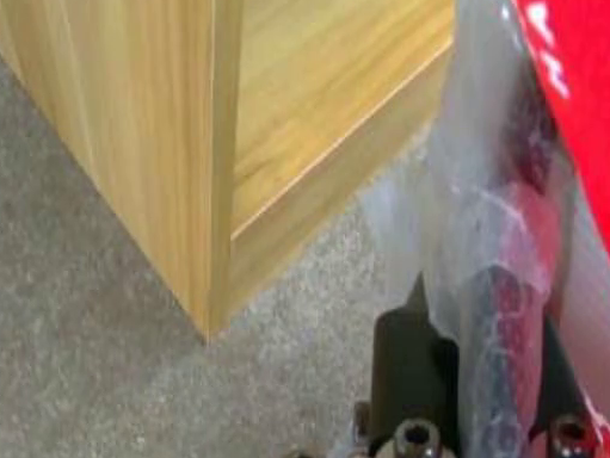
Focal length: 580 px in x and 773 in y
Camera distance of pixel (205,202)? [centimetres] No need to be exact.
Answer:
About 32 cm.
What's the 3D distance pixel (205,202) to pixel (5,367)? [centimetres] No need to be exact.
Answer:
About 18 cm.
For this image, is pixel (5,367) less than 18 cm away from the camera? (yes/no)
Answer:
No.
